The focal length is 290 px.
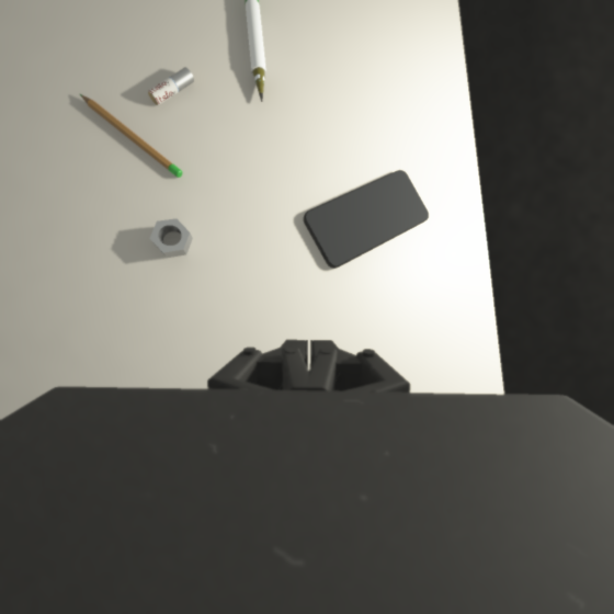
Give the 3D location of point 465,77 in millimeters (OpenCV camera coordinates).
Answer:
(224, -325, 416)

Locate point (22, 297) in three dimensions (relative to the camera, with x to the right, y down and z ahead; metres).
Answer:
(-0.258, -0.008, 0.267)

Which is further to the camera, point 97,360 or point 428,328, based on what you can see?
point 428,328

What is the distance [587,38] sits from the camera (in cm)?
38.5

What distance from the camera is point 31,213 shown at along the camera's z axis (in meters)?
0.28

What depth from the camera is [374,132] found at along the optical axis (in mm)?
371

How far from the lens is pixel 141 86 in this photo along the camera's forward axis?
1.037 feet

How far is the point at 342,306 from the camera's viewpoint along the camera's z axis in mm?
331

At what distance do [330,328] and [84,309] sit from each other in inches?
9.45

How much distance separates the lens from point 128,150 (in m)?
0.30

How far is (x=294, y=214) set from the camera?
333 millimetres

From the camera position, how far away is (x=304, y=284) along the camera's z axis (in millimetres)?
325

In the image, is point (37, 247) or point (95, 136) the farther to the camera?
point (95, 136)

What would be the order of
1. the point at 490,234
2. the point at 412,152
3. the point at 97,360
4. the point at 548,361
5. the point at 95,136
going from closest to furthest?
the point at 97,360 < the point at 95,136 < the point at 412,152 < the point at 548,361 < the point at 490,234

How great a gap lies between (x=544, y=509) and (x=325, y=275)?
29.6cm

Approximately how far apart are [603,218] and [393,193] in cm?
26.9

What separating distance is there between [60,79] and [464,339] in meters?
0.52
